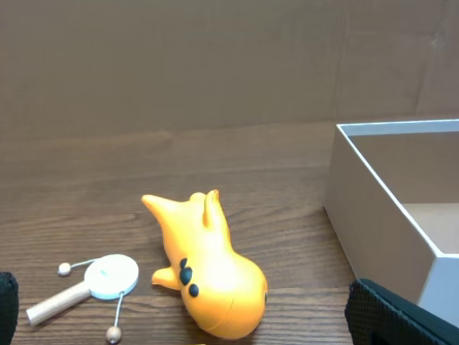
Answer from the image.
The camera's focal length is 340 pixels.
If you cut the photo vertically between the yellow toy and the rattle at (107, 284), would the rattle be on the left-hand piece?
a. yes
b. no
a
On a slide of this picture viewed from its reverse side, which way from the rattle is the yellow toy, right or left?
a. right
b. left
b
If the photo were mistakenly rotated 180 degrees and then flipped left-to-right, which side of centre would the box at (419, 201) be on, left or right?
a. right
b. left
a
